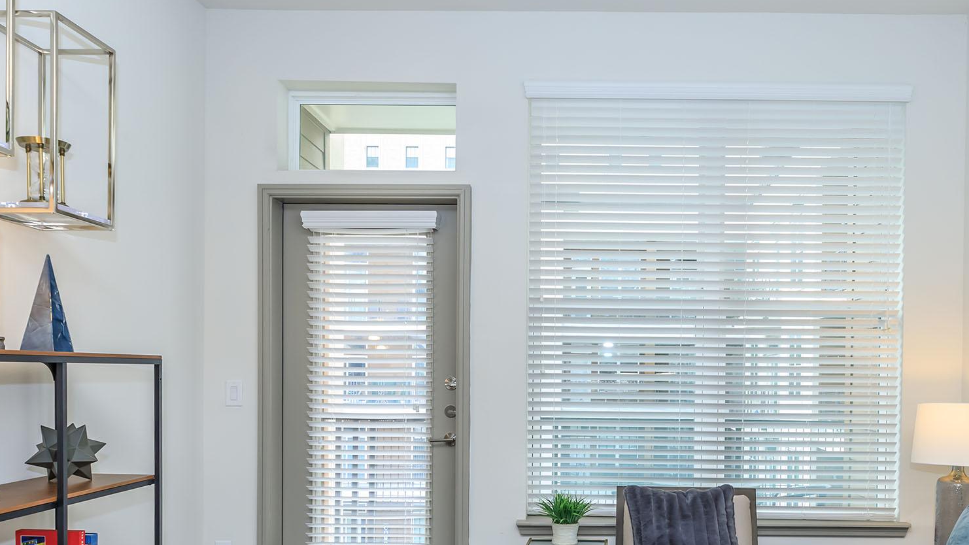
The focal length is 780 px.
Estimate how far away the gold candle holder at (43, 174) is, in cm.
247.9
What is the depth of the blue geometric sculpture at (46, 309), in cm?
242.0
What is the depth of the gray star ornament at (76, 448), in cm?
244.5
